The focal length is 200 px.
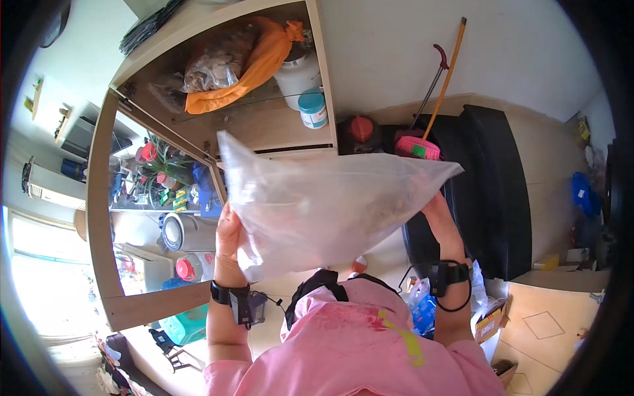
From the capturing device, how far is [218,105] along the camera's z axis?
1.645 ft

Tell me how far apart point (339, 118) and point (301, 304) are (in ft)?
3.461

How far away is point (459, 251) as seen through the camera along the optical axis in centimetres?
32.7

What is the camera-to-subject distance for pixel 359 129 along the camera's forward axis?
1148mm

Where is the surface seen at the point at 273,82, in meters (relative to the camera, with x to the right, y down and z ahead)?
(-0.186, -0.514, 0.850)

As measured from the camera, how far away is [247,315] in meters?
0.281

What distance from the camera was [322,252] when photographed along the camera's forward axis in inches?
14.60

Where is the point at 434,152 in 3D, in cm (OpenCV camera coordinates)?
(92.4, -29.4, 133.0)

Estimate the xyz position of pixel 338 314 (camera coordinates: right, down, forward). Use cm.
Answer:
(5.0, 24.3, 34.4)

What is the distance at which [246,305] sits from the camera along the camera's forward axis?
282mm

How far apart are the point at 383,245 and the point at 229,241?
1388 millimetres

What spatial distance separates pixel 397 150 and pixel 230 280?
1.354 m

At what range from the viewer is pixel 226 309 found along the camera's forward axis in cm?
30.6

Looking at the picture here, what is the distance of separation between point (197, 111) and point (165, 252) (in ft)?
6.553

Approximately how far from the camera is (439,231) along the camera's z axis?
0.363 m

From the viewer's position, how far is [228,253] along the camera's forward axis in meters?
0.301

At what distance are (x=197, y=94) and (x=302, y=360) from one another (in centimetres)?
65.5
